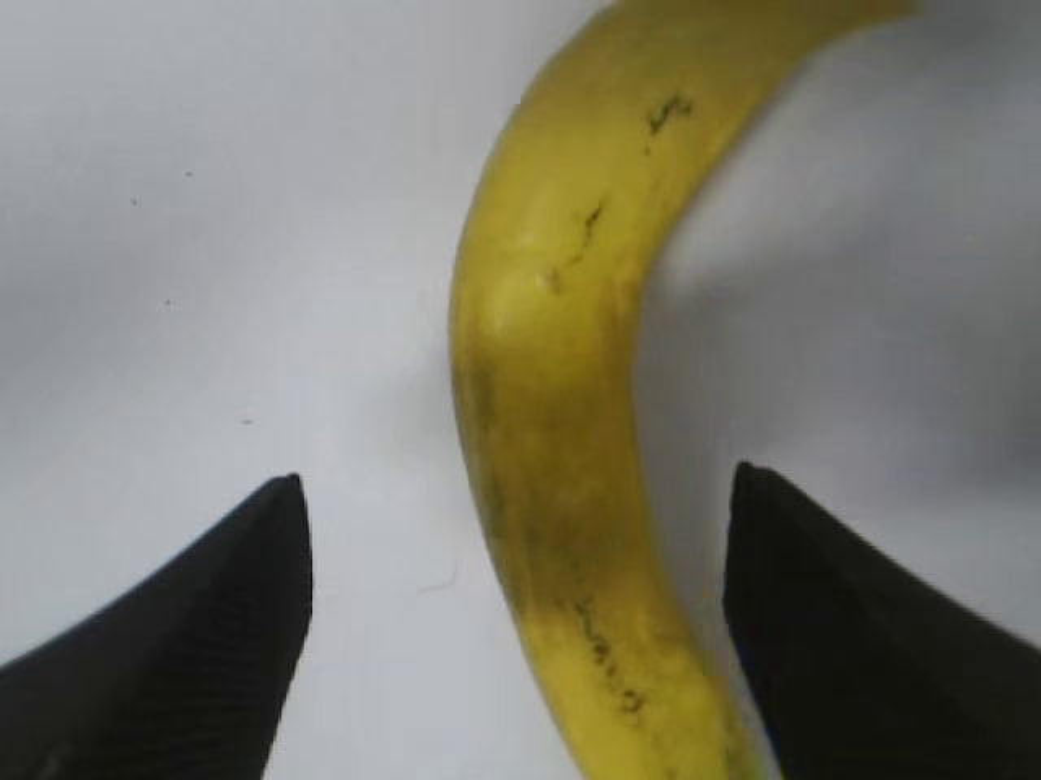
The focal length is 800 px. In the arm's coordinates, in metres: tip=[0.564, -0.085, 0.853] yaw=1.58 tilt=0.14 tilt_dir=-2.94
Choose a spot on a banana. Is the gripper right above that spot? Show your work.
Banana: at (552, 374)
Spot straight below the gripper: (517, 485)
Error right in the picture ≈ 0.005 m
Error up in the picture ≈ 0.019 m
Picture right, in the arm's axes = (cos(yaw), sin(yaw)) = (cos(1.58), sin(1.58)) = (-0.009, 1.000)
Picture up, in the arm's axes = (-sin(yaw), cos(yaw)) = (-1.000, -0.009)
Move = error right * picture right + error up * picture up = 0.005 * (-0.009, 1.000) + 0.019 * (-1.000, -0.009) = (-0.019, 0.005) m
Target = tip + move = (0.564, -0.085) + (-0.019, 0.005) = (0.545, -0.080) m
Distance to move = sqrt((-0.019)^2 + 0.005^2) = 0.01965 m
Lined up (within 0.02 m)? 0.01965 < 0.02, so yes
